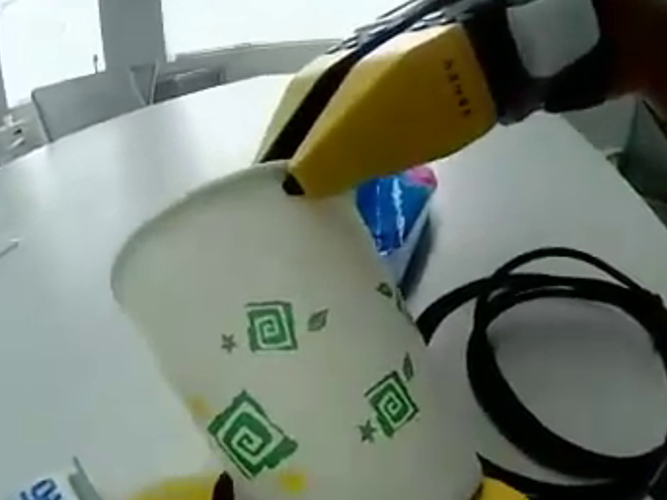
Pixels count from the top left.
**So which is further, the point at (177, 121) or the point at (384, 479)? Answer in a sentence.**
The point at (177, 121) lies farther out.

**Range to the point at (644, 236)? Tell me briefly.**
Approximately 267 mm.

**Of the point at (240, 71) and the point at (419, 419), which has the smaller depth? Tell me briefly.**
The point at (419, 419), I think.

**What depth would a depth sensor at the camera report for the point at (469, 392)? Tell me briefly.**
Somewhere near 153 mm.

**please estimate depth for the point at (409, 164)
Tell me briefly.**
89 mm, roughly.

